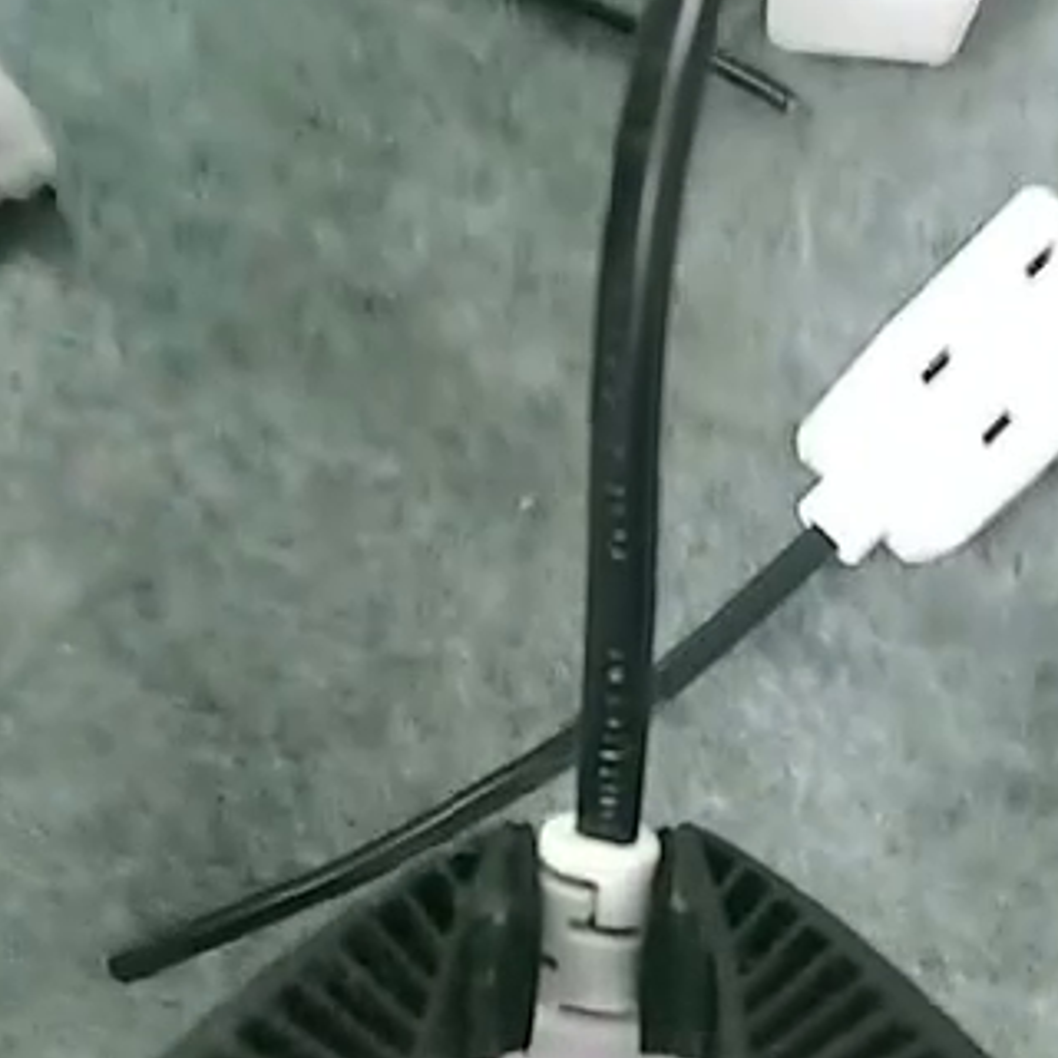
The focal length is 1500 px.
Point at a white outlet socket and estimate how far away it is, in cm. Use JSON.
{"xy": [990, 371], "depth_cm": 22.6}
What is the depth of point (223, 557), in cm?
24.5
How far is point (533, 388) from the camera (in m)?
0.250
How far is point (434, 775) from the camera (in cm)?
24.1
